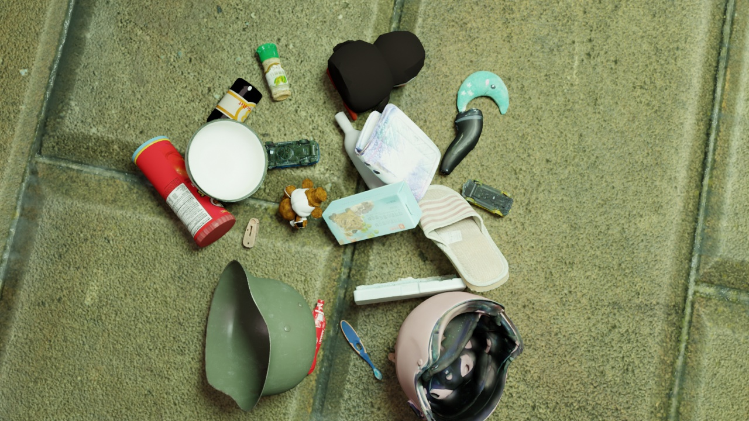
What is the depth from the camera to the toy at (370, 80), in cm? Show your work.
Opposite edges: (330, 80), (425, 51)
Real size across the line of sight ≈ 18.8 cm
Size in the image = √((425 - 330)² + (80 - 51)²) = 99 px
Focal length ≈ 540 px
Distance = focal length × real size / size in the image = 540 × 18.8 / 99 = 102.5 cm
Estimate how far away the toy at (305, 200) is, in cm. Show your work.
Opposite edges: (304, 179), (304, 227)
Real size across the line of sight ≈ 9.1 cm
Size in the image = 227 - 179 = 48 px
Distance = focal length × real size / size in the image = 540 × 9.1 / 48 = 102.4 cm
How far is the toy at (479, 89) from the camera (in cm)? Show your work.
Opposite edges: (457, 94), (508, 94)
Real size across the line of sight ≈ 10.3 cm
Size in the image = 508 - 457 = 51 px
Distance = focal length × real size / size in the image = 540 × 10.3 / 51 = 109.1 cm
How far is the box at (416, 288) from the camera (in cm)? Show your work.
Opposite edges: (353, 295), (462, 281)
Real size across the line of sight ≈ 20.2 cm
Size in the image = √((462 - 353)² + (295 - 281)²) = 110 px
Distance = focal length × real size / size in the image = 540 × 20.2 / 110 = 99.2 cm
